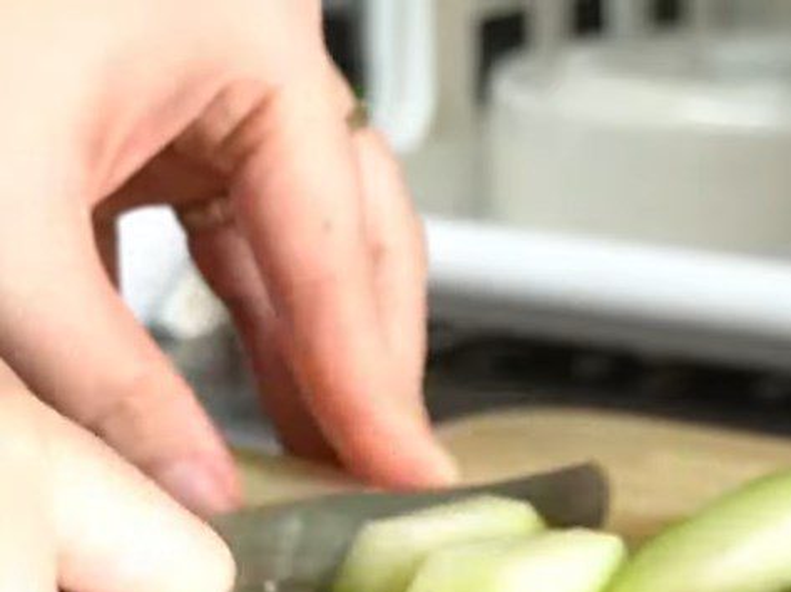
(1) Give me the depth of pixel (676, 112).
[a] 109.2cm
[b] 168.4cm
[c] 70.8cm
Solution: a
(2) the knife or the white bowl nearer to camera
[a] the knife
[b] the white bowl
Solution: a
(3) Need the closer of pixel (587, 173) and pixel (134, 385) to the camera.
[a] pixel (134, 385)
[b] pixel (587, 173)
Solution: a
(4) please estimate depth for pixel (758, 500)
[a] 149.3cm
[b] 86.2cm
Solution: b
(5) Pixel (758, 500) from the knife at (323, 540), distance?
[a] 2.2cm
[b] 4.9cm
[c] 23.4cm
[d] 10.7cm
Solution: d
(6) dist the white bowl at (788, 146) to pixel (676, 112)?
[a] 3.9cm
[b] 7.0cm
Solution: a
